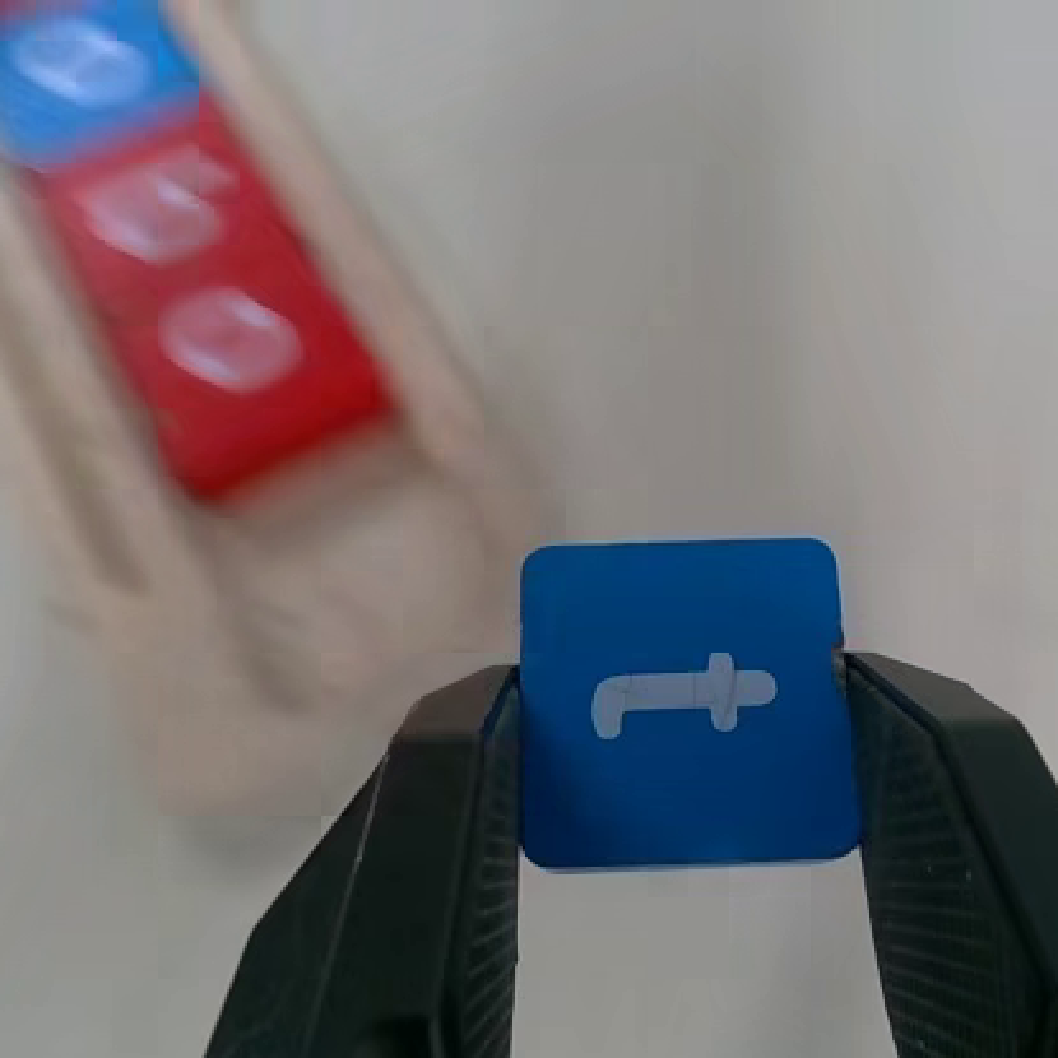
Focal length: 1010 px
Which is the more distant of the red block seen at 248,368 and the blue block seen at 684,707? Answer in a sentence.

Of the pair the red block seen at 248,368 and the blue block seen at 684,707, the one farther out is the red block.

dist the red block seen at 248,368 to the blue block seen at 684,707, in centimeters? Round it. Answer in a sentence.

The direct distance between the red block seen at 248,368 and the blue block seen at 684,707 works out to 10 centimeters.

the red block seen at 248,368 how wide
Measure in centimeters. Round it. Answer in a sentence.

To grasp the red block seen at 248,368, the gripper must open about 3 centimeters.

